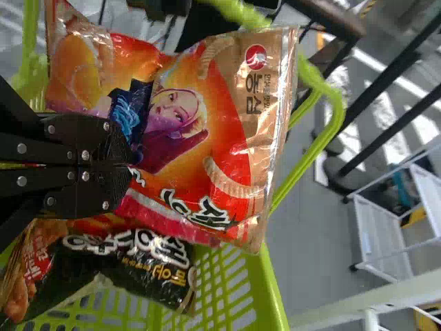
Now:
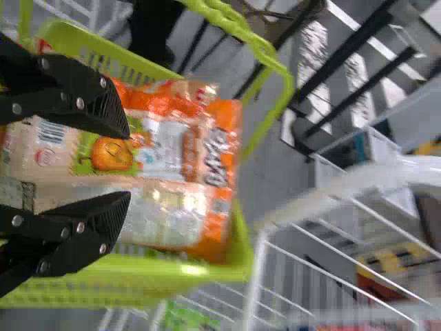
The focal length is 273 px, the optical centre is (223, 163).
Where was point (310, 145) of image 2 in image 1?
[345, 185]
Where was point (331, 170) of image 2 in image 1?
[371, 210]
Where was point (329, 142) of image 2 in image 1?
[366, 181]
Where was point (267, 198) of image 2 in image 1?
[306, 243]
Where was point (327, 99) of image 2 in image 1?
[358, 137]
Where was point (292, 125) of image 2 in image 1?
[324, 164]
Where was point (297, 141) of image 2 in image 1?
[331, 181]
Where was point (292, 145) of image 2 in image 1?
[326, 185]
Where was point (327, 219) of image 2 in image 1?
[373, 265]
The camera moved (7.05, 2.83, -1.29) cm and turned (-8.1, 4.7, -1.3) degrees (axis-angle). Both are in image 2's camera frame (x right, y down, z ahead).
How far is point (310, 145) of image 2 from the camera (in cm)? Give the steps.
Match in image 1: (345, 185)
Lens distortion: small
Corrected for the turn = (345, 185) rotated by (8.1, -4.7, 1.3) degrees = (319, 149)
Shift in x = 319 - 310 = 9 px, too small to triangulate
Estimated depth: about 204.8 cm
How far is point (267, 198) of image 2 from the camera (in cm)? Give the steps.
Match in image 1: (306, 243)
Lens distortion: small
Corrected for the turn = (306, 243) rotated by (8.1, -4.7, 1.3) degrees = (279, 203)
Shift in x = 279 - 267 = 12 px
Pixels from centre = 279 - 223 = 56 px
Depth = (focal length * move right - pixels from centre * move ahead) / shift = (273 * 7.05 - 56 * (-1.29)) / 12 = (1924.65 - (-72.24)) / 12 = 1996.89 / 12 = 166.4 cm
